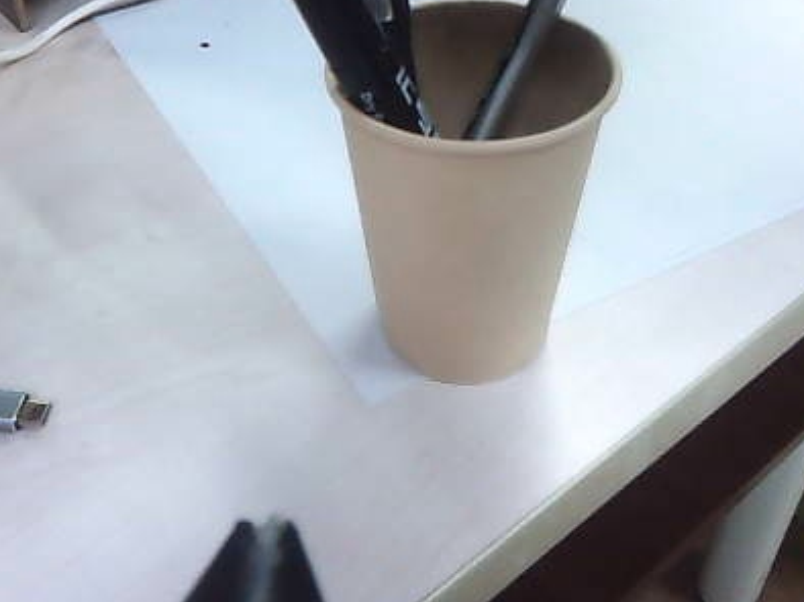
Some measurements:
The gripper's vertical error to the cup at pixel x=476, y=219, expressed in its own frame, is 3.8cm down.
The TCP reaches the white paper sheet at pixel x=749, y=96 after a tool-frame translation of 17.0cm to the right, 7.9cm down and 29.6cm forward.
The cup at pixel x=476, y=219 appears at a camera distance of 22.5cm.
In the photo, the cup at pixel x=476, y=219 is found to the right of the gripper.
